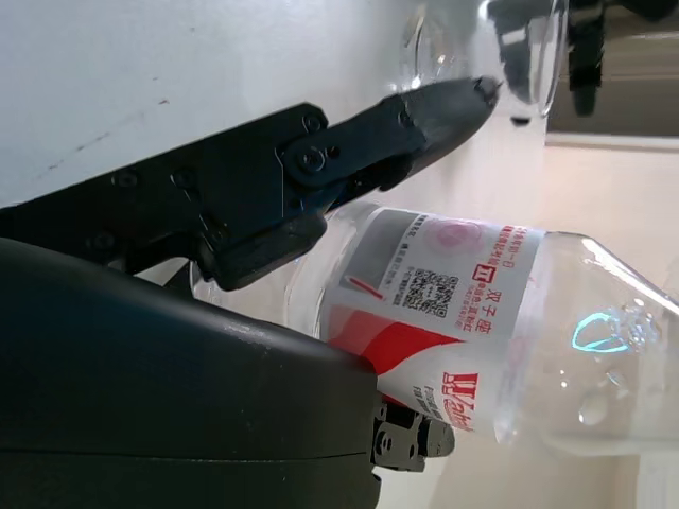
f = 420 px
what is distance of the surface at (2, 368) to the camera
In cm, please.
Looks like 4.5 cm.
